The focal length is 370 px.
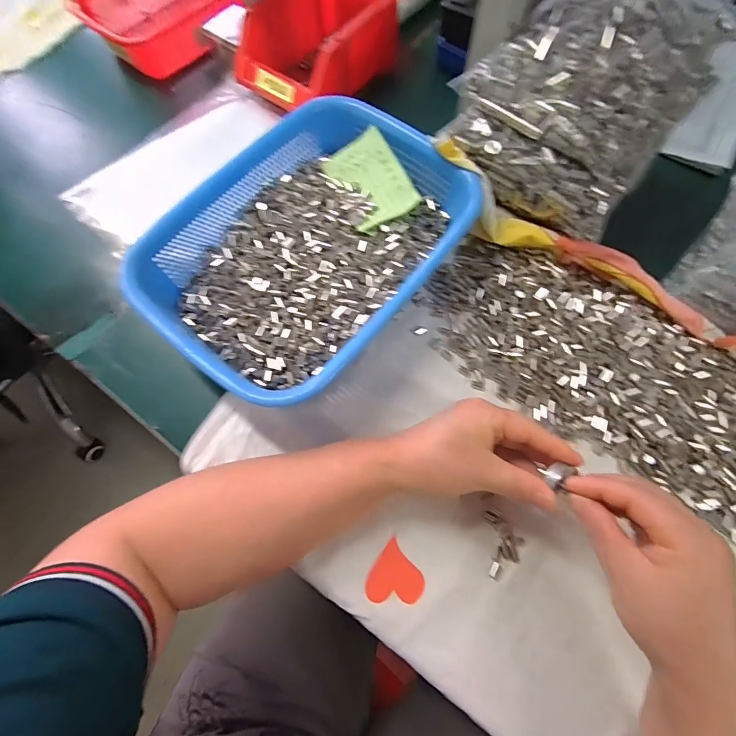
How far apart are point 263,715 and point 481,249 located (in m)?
0.51

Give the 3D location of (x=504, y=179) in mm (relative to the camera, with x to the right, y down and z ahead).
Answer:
(123, -171, 338)

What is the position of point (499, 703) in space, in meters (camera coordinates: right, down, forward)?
(0.093, 0.236, 0.263)

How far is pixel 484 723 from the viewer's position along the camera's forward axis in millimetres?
260

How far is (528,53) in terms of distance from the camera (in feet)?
0.99

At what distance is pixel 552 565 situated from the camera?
28.9 centimetres

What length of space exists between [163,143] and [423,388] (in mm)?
383

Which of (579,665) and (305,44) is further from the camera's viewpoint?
(305,44)

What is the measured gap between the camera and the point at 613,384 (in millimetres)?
325

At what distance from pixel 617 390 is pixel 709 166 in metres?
0.32

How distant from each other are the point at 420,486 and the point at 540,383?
0.16 metres

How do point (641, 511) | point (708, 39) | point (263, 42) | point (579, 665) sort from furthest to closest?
point (263, 42), point (708, 39), point (579, 665), point (641, 511)

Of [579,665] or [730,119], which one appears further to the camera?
[730,119]

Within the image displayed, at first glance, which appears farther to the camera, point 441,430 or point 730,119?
point 730,119

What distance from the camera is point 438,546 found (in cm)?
29.7

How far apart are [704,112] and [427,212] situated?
1.311 ft

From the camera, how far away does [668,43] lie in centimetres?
28.8

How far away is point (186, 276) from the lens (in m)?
0.36

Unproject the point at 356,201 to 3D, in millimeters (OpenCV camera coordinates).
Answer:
(-11, -161, 361)

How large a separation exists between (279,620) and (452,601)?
22.0cm

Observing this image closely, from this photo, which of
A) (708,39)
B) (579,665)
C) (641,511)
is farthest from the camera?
(708,39)

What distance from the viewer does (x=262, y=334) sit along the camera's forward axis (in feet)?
1.08

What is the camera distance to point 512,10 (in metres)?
0.30
